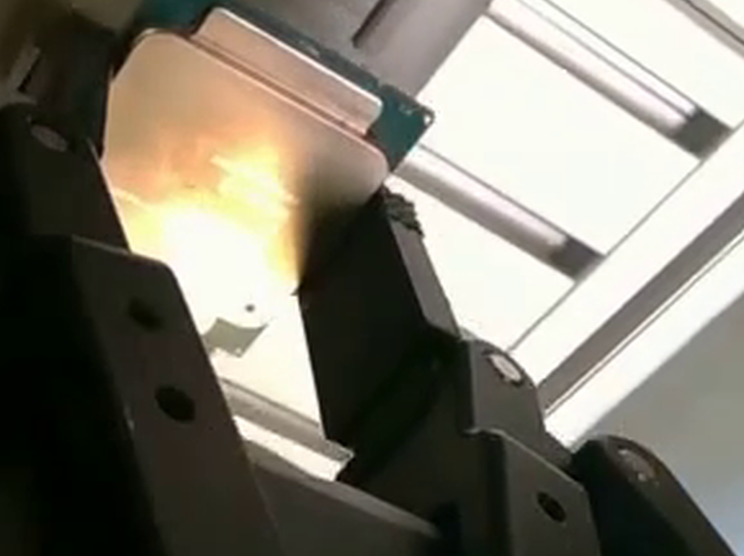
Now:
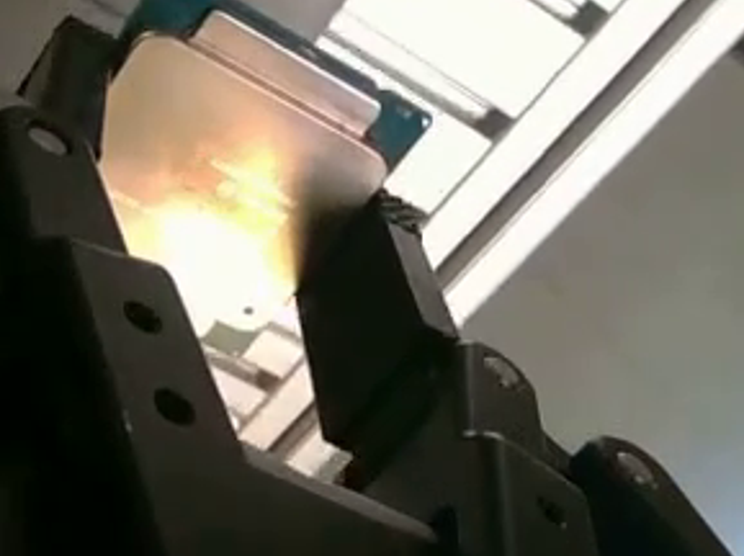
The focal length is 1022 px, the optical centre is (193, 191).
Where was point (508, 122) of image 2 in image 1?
[594, 257]
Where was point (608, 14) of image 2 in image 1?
[731, 130]
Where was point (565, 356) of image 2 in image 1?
hidden
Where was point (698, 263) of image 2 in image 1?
hidden
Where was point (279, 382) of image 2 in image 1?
hidden
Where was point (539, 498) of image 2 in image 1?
on the gripper
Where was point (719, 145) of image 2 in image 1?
out of view
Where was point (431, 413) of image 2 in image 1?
on the gripper
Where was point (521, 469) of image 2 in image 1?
on the gripper
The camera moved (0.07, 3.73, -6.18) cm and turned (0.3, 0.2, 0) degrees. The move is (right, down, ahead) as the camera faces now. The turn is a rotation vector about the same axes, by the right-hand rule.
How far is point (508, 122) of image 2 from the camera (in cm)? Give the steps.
Match in image 1: (594, 257)
Lens distortion: small
With the camera's turn undone = (594, 257) rotated by (-0.3, -0.2, 0) degrees = (590, 262)
Parallax in y = 262 - 122 = 140 px
Pixels from centre = 262 - 191 = 71 px
Depth = (focal length × move down - pixels from centre × move ahead) / parallax = (1022 × 3.73 - 71 × (-6.18)) / 140 = (3812.06 - (-438.78)) / 140 = 4250.84 / 140 = 30.4 cm
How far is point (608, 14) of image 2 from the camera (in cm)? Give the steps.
Match in image 1: (731, 130)
Lens distortion: small
With the camera's turn undone = (731, 130) rotated by (-0.3, -0.2, 0) degrees = (726, 135)
Parallax in y = 135 - 14 = 121 px
Pixels from centre = 135 - 191 = -56 px
Depth = (focal length × move down - pixels from centre × move ahead) / parallax = (1022 × 3.73 - (-56) × (-6.18)) / 121 = (3812.06 - 346.08) / 121 = 3465.98 / 121 = 28.6 cm
